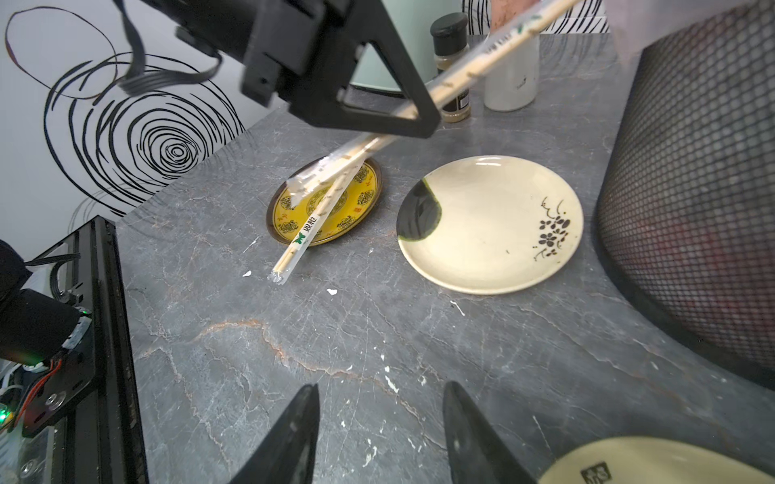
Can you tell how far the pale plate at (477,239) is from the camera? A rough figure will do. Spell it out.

Twenty-four centimetres.

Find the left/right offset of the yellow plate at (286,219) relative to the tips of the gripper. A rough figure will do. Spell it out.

Left twelve centimetres.

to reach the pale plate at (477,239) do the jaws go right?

Yes.

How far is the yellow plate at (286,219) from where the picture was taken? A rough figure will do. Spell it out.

Thirty-four centimetres.

